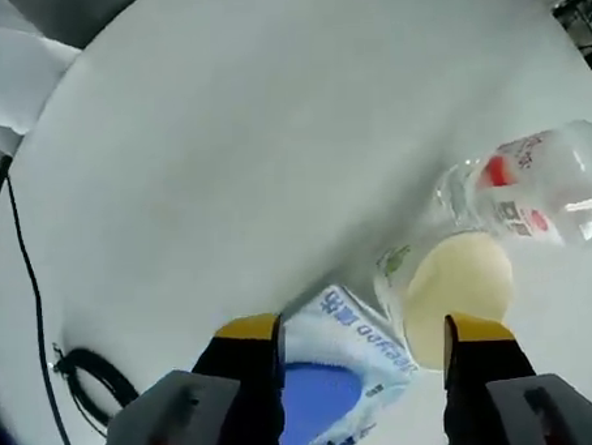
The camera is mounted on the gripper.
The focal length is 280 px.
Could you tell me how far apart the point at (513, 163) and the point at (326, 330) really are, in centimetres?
15.7 cm
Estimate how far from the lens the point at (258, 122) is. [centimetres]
18.7 cm
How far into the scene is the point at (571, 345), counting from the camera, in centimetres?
19.3 cm
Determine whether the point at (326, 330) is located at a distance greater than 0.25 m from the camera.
No
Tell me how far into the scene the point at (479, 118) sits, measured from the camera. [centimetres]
18.6 cm
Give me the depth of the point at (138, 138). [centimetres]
18.7 cm
